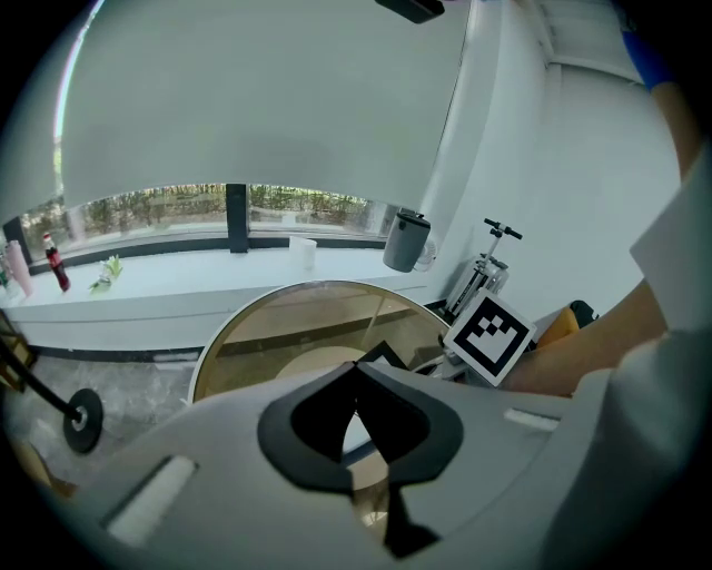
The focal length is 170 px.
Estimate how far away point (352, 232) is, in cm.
99.4
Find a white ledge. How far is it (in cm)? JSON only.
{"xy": [200, 284], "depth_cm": 44.1}
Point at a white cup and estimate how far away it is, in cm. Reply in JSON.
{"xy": [302, 248], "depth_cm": 62.1}
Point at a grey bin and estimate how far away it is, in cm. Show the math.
Location: (405, 239)
Edge pixels: (388, 235), (423, 247)
Apparent span = sqrt((423 - 388)**2 + (247 - 235)**2) = 37 px
Real span ~ 18.6 cm
Depth = focal length * real span / apparent span = 170 * 18.6 / 37 = 85.5 cm
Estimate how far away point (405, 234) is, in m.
0.779
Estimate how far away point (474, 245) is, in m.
1.075
